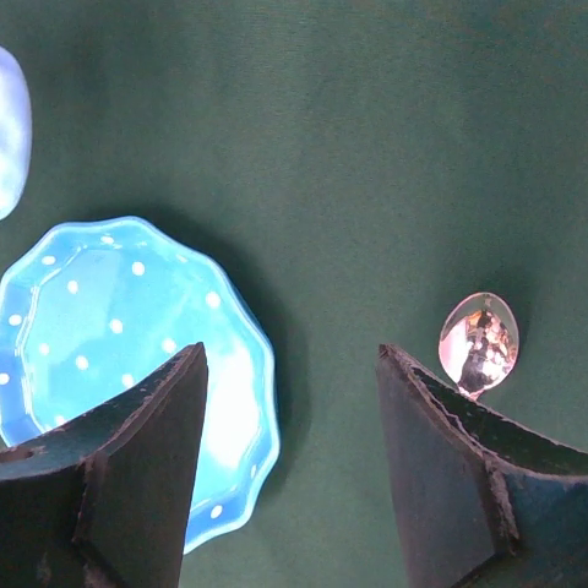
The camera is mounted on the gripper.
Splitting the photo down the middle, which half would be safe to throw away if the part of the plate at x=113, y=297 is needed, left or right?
Right.

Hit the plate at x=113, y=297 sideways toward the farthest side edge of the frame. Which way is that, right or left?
Right.

